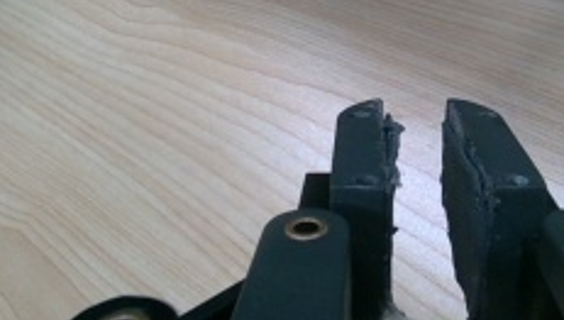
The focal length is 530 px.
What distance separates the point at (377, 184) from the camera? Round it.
Roughly 0.08 m.

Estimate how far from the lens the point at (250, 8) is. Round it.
Somewhere near 0.26 m.

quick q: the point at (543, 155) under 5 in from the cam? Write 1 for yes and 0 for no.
0

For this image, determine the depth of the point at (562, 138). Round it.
Approximately 0.17 m.

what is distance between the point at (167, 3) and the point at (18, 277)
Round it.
About 0.14 m apart.

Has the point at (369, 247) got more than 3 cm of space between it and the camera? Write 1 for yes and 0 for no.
1

